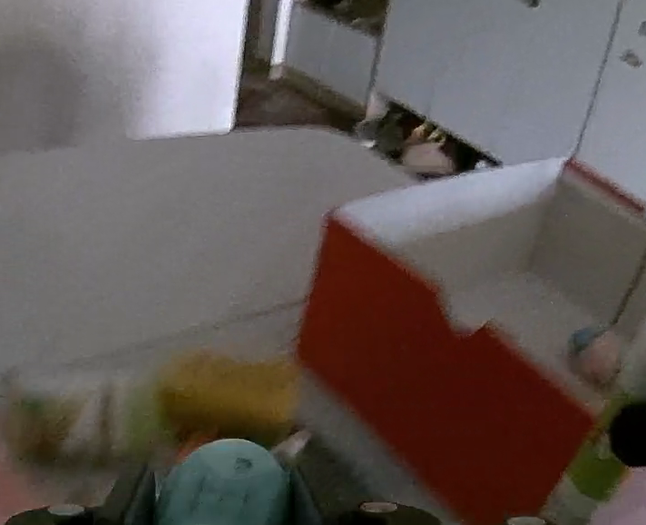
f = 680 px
Locate the box and estimate the distance from the camera (millimeters).
428,346, 335 mm

depth of the point at 310,342
405 mm.

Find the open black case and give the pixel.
There isn't an open black case in this view.

Could you estimate how far the point at 167,375 is from the camera?
342 mm or so.

